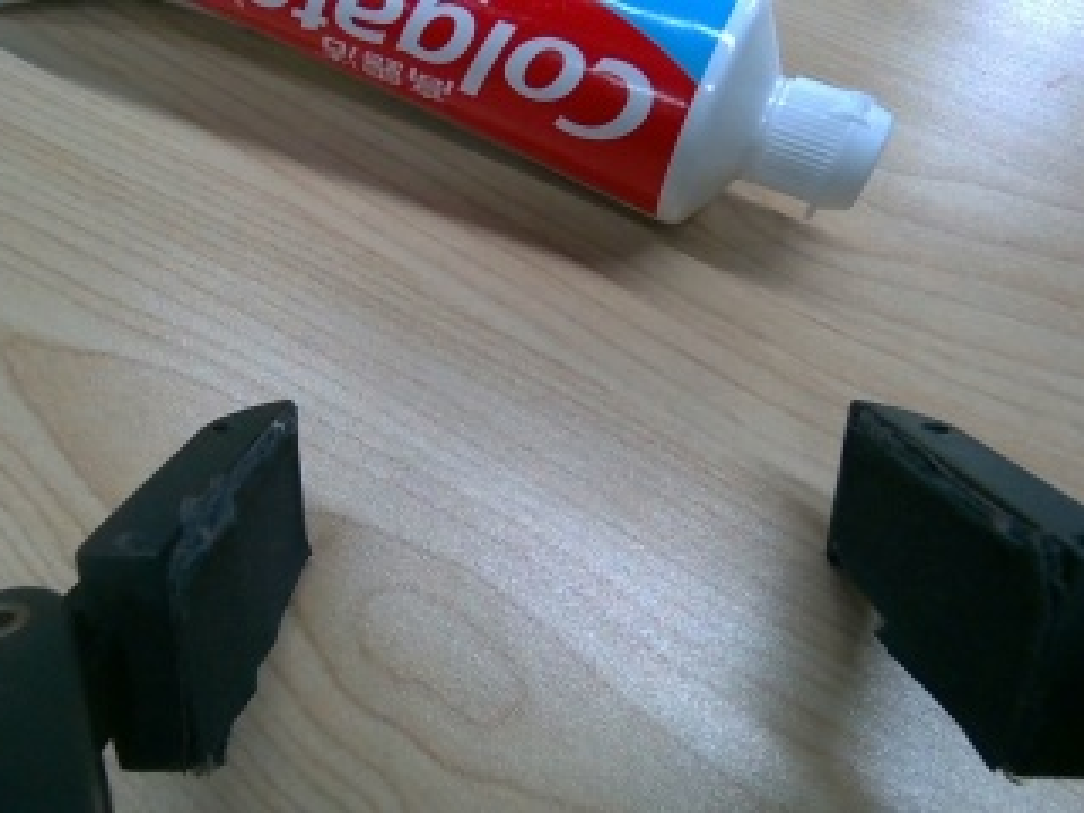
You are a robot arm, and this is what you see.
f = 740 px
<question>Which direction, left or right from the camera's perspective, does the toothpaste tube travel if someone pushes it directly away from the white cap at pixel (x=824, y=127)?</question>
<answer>left</answer>
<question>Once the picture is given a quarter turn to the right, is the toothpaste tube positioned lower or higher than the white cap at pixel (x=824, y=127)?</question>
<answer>higher</answer>
